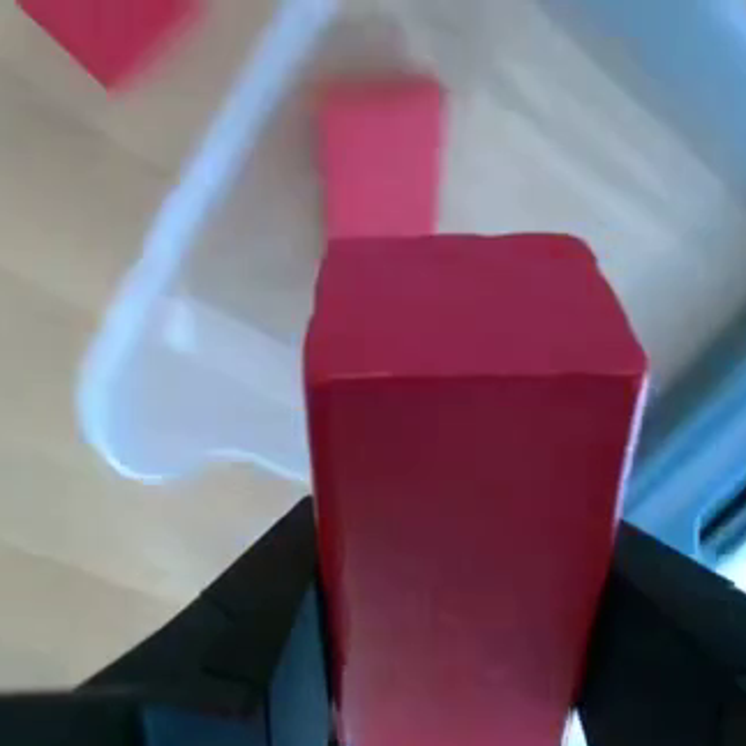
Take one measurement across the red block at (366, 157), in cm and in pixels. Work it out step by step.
Actual size ≈ 3.1 cm
Opposite edges: (317, 157), (439, 157)
Size in pixels = 439 − 317 = 122 px
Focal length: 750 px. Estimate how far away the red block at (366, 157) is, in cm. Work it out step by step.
Depth = focal length × actual size / size in pixels = 750 × 3.1 / 122 = 19.1 cm
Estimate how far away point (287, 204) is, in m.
0.22
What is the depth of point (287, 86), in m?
0.20
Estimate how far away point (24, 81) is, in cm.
18.9
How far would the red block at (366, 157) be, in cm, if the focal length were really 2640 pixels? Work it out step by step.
Depth = focal length × actual size / size in pixels = 2640 × 3.1 / 122 = 67.1 cm
